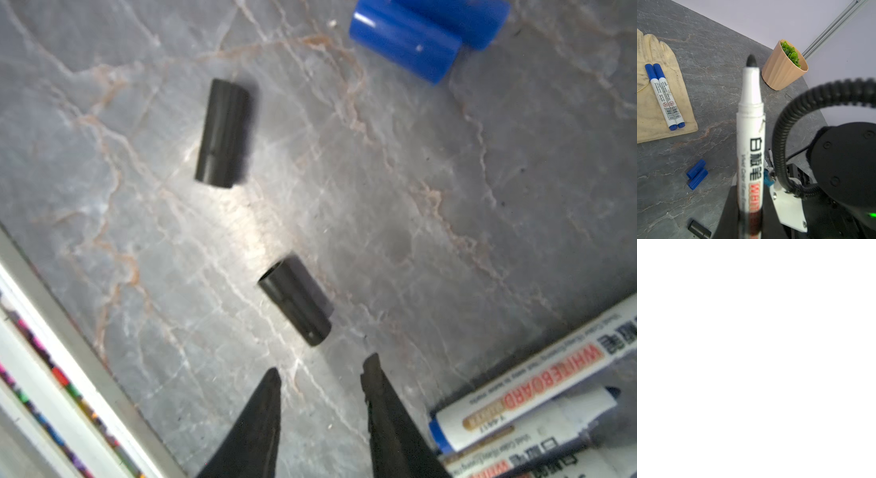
estimated depth of pixel x=683, y=11: 416 millimeters.
greater camera distance (pixel x=665, y=200, the white pen at x=750, y=128): Pixel x=665, y=200.
front-most of pixel x=687, y=98, pixel x=715, y=13: Pixel x=687, y=98.
